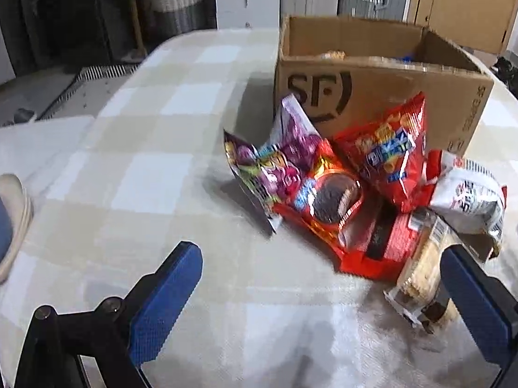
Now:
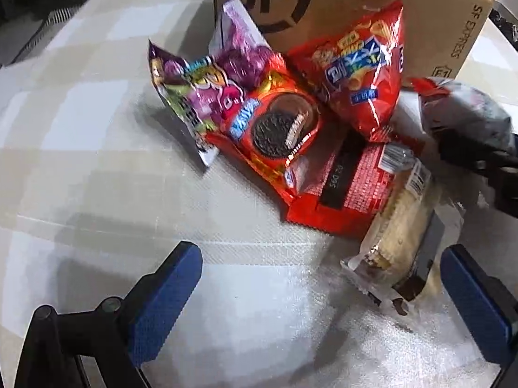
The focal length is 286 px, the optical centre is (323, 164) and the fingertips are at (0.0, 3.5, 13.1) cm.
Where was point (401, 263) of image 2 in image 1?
[427, 292]
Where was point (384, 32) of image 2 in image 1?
[410, 123]
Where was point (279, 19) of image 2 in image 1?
[326, 112]
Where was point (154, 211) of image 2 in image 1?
[227, 265]
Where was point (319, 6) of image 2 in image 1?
[356, 100]
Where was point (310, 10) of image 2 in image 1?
[350, 104]
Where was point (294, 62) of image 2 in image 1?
[339, 147]
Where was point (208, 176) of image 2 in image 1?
[274, 238]
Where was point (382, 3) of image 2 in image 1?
[406, 95]
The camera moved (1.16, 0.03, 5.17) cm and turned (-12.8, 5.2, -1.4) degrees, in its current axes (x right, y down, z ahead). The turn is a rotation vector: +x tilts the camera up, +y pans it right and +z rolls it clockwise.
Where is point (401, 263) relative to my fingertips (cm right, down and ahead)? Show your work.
Same point in image 1: (427, 292)
Lens distortion: too large to triangulate
Depth by eye ≈ 12.2 cm
Right of the camera ≈ 3.6 cm
Down from the camera ≈ 4.5 cm
Offset = (right, down, depth) − fingertips = (3.6, 4.5, 12.2) − (0.0, 3.5, 13.1) = (3.6, 1.0, -0.9) cm
If I closed now, would that point be between the fingertips? maybe
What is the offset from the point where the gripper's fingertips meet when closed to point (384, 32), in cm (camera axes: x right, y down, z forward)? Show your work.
Same point in image 1: (410, 123)
Lens distortion: too large to triangulate
Depth by eye ≈ 16.0 cm
Right of the camera ≈ 3.8 cm
Down from the camera ≈ -8.1 cm
Offset = (right, down, depth) − fingertips = (3.8, -8.1, 16.0) − (0.0, 3.5, 13.1) = (3.8, -11.6, 2.9) cm
If I closed now, would that point be between the fingertips? no
